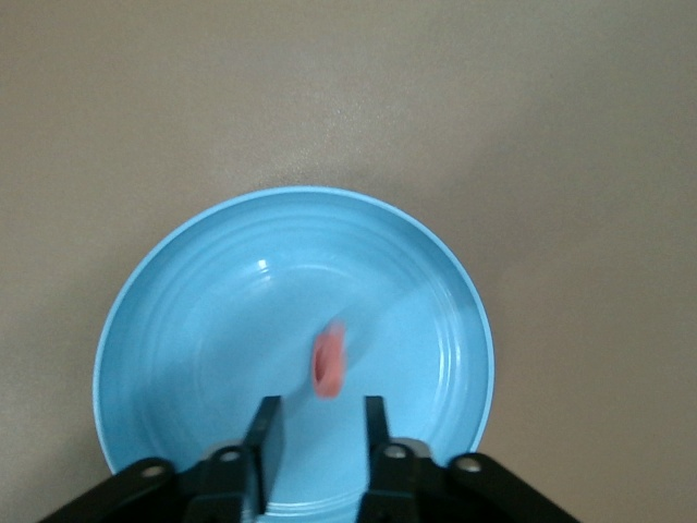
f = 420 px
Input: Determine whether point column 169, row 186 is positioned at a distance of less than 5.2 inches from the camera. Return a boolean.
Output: False
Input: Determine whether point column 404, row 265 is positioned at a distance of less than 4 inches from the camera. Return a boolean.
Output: False
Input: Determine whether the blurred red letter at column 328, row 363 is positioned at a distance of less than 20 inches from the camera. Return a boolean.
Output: True
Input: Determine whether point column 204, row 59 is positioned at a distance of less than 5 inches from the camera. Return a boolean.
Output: False
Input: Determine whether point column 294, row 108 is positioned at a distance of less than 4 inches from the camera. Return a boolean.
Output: False
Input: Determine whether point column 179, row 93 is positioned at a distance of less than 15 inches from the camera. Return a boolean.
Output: True
